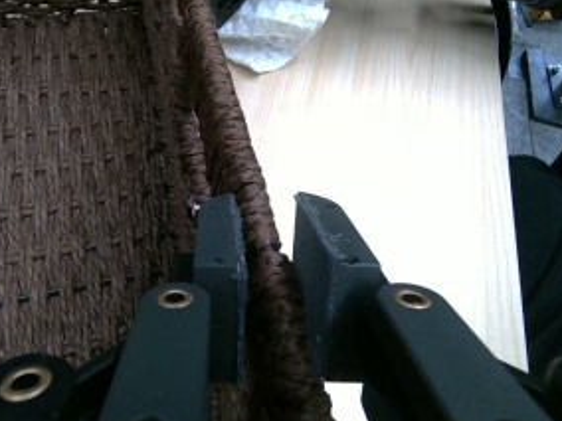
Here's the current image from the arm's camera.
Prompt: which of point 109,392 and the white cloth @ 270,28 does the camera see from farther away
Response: The white cloth @ 270,28.

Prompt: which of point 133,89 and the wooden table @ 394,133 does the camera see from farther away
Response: The wooden table @ 394,133.

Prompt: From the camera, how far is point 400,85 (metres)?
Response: 0.311 metres.

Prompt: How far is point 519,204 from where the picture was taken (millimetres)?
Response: 377 millimetres.

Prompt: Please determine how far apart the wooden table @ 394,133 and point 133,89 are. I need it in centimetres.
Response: 16.6 centimetres.

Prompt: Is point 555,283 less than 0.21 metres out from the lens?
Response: No.

